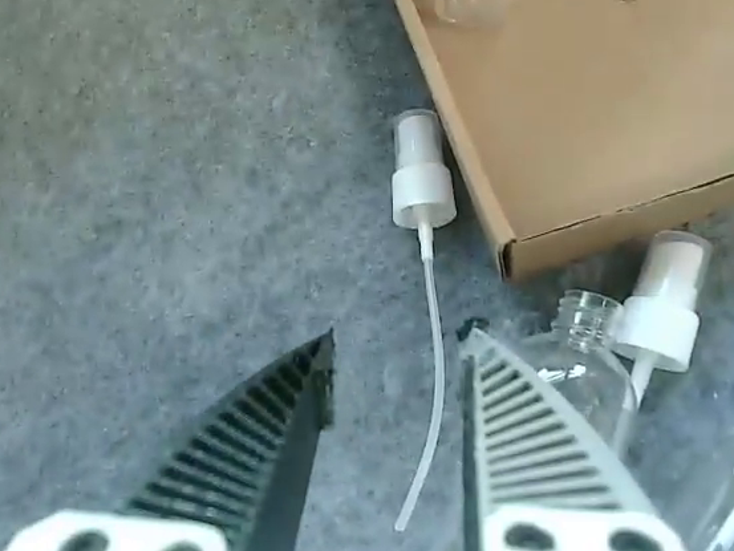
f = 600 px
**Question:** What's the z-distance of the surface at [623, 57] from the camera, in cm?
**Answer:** ~22.5 centimetres

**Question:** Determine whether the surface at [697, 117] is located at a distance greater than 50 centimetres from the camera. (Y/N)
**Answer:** N

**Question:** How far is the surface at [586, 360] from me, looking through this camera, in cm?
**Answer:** ~18.1 centimetres

